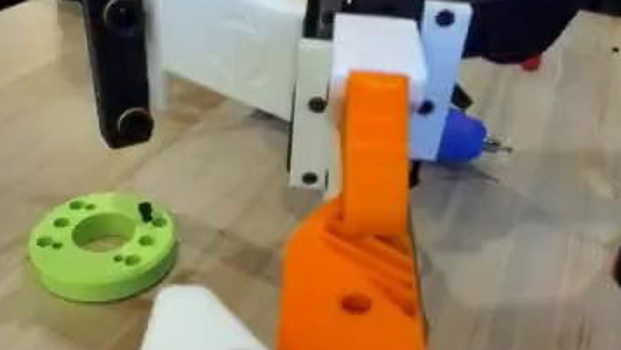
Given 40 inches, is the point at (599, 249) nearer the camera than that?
Yes
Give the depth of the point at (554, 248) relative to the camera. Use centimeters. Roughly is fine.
About 45 centimeters
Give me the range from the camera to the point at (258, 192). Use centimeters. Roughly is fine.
About 48 centimeters
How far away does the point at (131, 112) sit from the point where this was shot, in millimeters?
About 345 millimeters
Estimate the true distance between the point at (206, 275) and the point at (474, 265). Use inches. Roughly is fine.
About 7 inches
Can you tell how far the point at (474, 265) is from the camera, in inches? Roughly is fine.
About 17 inches
